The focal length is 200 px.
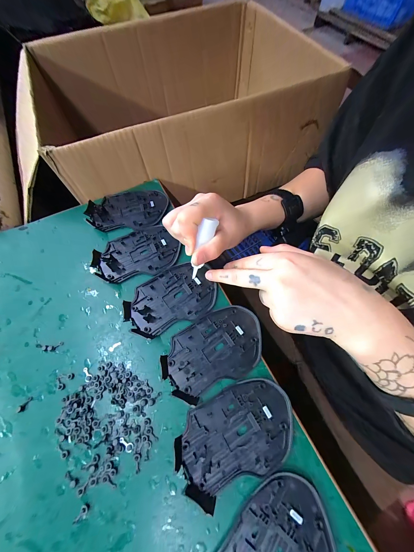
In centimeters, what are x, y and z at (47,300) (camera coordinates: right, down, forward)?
(-19.6, 3.0, 24.4)

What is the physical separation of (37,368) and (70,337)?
0.042 m

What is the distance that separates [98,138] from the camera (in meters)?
0.259

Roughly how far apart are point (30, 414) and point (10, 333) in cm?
9.2

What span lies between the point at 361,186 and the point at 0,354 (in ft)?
1.412

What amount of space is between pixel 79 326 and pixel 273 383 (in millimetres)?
225

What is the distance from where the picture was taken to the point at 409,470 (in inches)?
10.76

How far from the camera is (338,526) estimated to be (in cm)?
16.6

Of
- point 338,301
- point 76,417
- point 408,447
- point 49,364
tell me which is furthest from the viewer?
point 408,447

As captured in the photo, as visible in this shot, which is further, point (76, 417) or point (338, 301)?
point (76, 417)

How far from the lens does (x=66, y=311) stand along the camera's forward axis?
0.781ft

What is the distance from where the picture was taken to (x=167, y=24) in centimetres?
44.7

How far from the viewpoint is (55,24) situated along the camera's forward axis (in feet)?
1.940

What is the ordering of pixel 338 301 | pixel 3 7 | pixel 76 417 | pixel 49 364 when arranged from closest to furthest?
pixel 338 301 < pixel 76 417 < pixel 49 364 < pixel 3 7

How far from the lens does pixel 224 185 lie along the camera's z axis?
0.391m

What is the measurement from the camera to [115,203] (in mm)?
303

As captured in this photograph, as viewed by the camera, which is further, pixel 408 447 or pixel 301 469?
pixel 408 447

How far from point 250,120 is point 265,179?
12.9 cm

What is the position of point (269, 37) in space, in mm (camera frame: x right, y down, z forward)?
(181, -688, 569)

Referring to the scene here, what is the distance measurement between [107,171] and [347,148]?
0.332 meters

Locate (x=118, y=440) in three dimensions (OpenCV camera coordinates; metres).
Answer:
(-0.083, 0.154, 0.186)

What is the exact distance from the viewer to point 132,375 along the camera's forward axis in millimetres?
209

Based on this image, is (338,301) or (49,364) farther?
(49,364)
